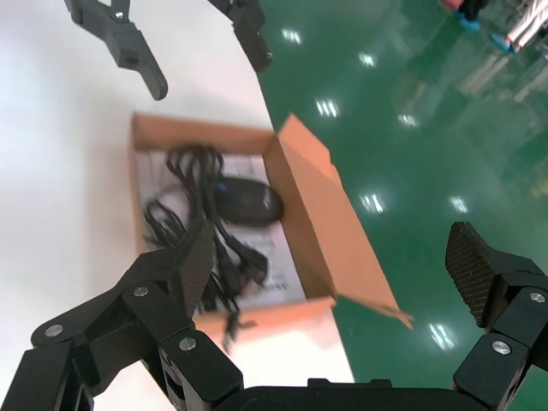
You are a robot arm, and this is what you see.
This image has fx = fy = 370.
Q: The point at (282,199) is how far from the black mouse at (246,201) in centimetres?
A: 5 cm
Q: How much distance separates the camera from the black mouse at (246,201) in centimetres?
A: 43 cm
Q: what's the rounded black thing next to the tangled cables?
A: It's a black computer mouse.
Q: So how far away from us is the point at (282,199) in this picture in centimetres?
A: 46 cm
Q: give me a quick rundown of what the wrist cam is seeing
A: An open cardboard box sits on a white table, holding a black mouse and some bundled black cables. Black gripper fingers show at the bottom, with parts of another black gripper or arm at the top. Past the table edge there's a shiny green floor with light reflections.
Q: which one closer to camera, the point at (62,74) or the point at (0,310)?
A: the point at (0,310)
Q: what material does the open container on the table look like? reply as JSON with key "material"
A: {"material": "cardboard"}
